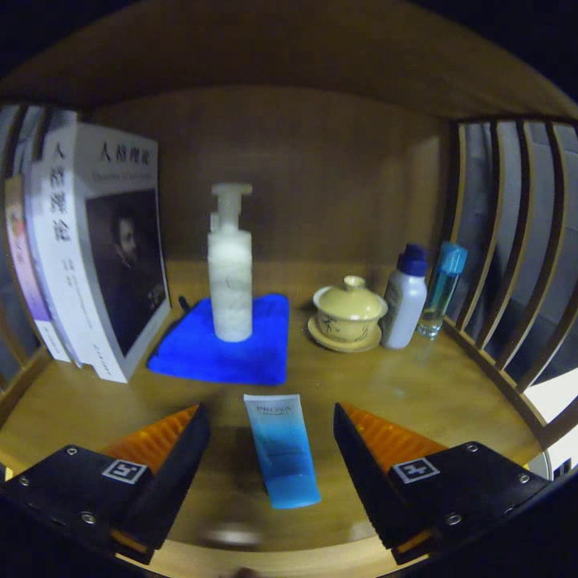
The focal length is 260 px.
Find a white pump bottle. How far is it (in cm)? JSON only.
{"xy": [229, 274], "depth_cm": 23.1}
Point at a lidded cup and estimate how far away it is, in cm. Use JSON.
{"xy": [348, 309], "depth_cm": 25.0}
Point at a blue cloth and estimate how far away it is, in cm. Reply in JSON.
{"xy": [231, 352], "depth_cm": 24.4}
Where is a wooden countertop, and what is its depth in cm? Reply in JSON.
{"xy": [440, 393], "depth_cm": 21.1}
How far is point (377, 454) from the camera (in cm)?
8.3
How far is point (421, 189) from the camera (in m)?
0.29
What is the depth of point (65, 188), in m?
0.12
